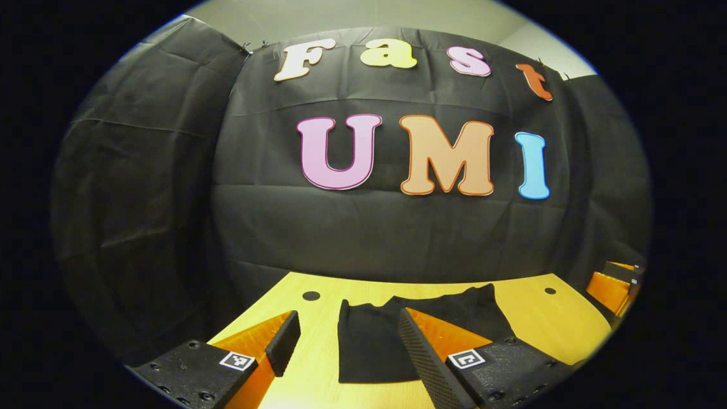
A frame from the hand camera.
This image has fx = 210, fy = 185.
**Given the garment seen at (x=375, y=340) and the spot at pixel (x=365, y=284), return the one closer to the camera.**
The garment seen at (x=375, y=340) is in front.

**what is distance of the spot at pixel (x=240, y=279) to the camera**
Its depth is about 716 mm.

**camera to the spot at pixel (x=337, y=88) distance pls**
That's 669 mm.

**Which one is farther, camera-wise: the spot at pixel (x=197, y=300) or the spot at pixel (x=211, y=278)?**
The spot at pixel (x=211, y=278) is the farther one.

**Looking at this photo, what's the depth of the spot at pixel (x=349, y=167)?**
Maybe 674 mm.

